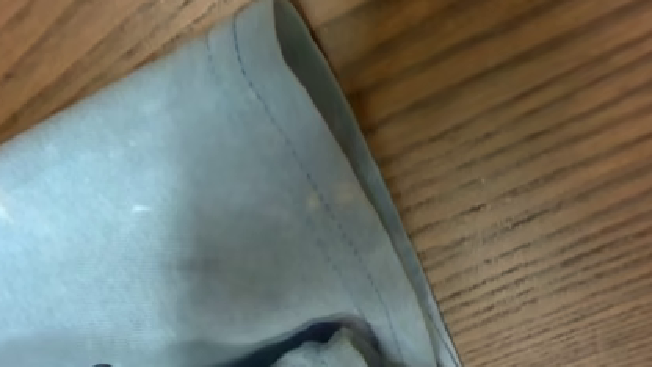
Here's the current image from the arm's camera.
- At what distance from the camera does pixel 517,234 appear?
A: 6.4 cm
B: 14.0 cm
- B
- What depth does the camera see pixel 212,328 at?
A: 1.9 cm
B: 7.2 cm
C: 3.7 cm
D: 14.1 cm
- D
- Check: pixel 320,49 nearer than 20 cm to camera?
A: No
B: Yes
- B
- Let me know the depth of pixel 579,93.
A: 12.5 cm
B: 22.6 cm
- A
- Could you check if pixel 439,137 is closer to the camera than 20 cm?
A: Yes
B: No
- A
